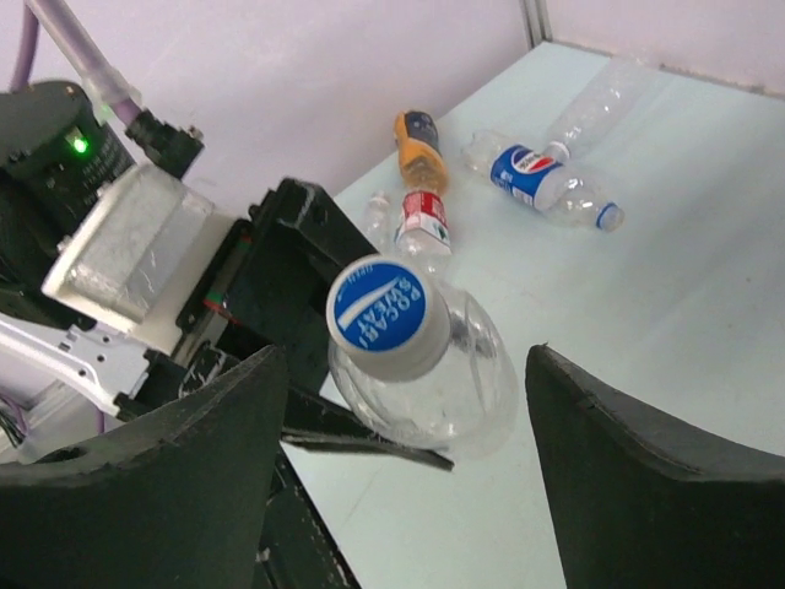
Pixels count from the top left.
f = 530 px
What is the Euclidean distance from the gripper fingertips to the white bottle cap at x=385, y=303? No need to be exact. About 1 inch from the white bottle cap at x=385, y=303.
